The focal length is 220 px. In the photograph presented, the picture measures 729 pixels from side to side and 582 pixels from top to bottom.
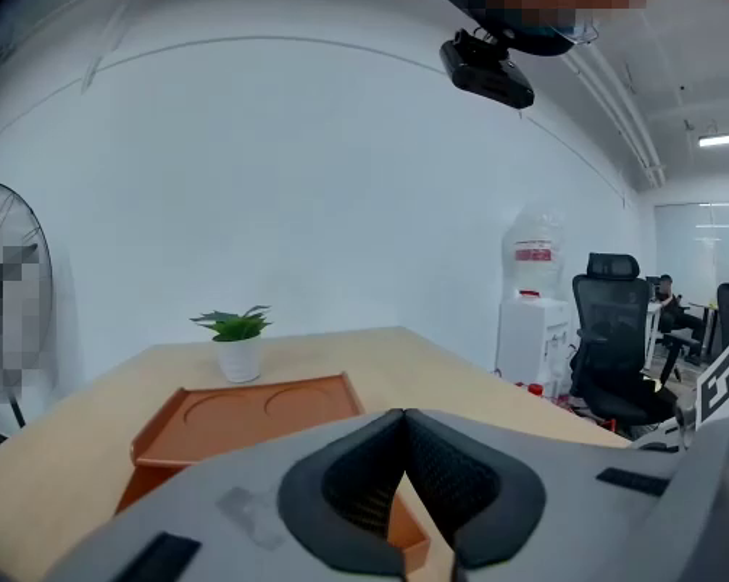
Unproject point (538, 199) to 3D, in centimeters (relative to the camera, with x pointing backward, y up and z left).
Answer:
(-107.2, 61.1, -107.7)

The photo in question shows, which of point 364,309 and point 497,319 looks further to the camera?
point 497,319

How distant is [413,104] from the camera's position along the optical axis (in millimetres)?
835

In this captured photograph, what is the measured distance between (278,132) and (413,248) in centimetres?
69.7

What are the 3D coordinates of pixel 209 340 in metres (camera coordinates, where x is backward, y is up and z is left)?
(-0.712, -0.171, 0.563)

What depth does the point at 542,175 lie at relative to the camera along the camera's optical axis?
3.531ft

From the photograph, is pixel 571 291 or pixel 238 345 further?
pixel 571 291

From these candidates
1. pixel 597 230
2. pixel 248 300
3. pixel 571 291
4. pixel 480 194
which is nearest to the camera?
pixel 248 300

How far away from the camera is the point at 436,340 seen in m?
0.94

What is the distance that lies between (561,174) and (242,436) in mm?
2109

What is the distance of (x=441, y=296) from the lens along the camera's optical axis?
933mm

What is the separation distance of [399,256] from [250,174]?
639 millimetres

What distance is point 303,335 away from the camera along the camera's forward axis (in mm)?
788

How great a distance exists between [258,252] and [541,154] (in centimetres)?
177.9

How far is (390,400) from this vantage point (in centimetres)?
34.3

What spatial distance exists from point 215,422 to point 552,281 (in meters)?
1.27

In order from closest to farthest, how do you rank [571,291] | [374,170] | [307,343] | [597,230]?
[307,343]
[374,170]
[571,291]
[597,230]

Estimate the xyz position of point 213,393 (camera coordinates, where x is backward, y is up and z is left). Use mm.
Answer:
(-250, -130, 203)

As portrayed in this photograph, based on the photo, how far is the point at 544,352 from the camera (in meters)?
0.79

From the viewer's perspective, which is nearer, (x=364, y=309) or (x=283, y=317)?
(x=283, y=317)

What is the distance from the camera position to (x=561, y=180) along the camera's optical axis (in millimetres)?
1140

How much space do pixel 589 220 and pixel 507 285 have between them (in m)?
1.36

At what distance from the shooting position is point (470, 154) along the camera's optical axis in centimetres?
92.4
